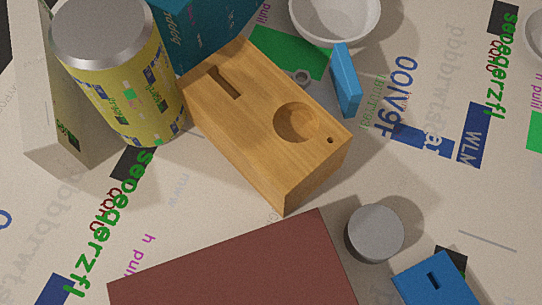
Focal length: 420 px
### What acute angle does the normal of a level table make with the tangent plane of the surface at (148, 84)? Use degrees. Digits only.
0

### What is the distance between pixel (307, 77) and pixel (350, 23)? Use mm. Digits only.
79

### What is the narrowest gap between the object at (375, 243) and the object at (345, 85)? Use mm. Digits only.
85

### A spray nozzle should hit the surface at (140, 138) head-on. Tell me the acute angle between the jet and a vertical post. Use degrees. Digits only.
90

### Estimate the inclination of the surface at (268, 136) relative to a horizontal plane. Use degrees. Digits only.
0

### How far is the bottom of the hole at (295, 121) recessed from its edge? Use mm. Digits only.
14

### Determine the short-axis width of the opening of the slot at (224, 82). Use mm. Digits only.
10

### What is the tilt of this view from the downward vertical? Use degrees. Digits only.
24

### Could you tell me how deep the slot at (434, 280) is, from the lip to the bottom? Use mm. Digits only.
10

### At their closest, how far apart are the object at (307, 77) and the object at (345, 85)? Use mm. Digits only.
20

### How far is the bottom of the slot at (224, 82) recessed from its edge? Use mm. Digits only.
13

